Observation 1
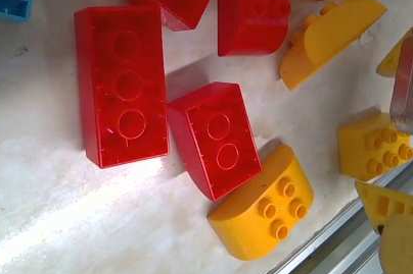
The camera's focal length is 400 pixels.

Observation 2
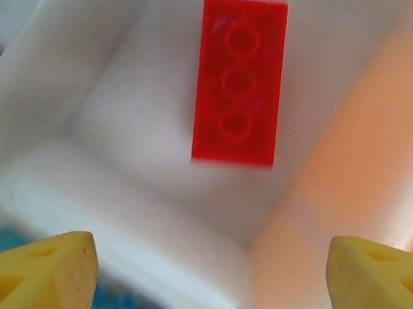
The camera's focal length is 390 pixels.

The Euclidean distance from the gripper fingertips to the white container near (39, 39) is 7.3 cm.
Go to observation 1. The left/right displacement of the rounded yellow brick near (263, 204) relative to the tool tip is 4.2 cm right.
